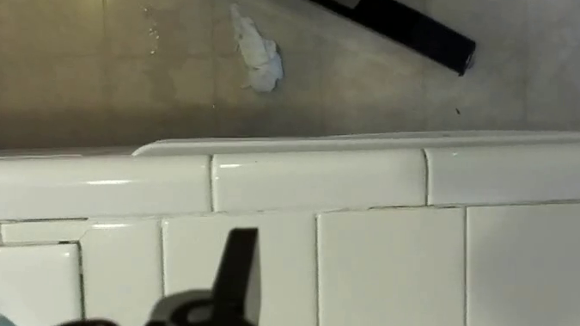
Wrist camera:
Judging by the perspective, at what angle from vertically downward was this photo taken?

2 deg

